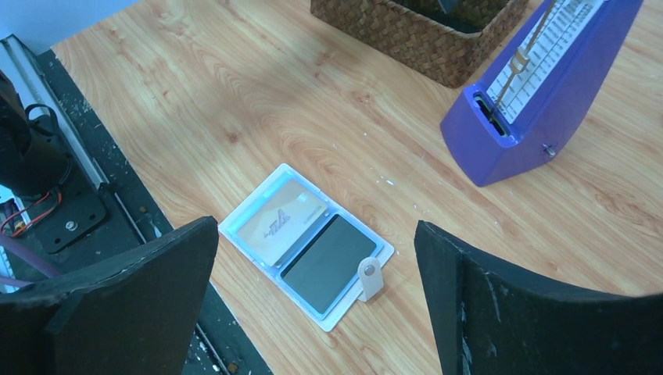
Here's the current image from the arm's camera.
Could you tell me how far to the left or right the woven tray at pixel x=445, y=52 is from the fingers? Tell me briefly.
Answer: Close to 14.2 centimetres to the right.
Tell me the sideways distance I'd have to cover to line up with the thin card at pixel x=284, y=218. Tell me briefly.
Answer: I'd say 4.0 centimetres to the left.
The woven tray is how far from the camera? Tell me briefly.
Answer: 39.1 centimetres from the camera.
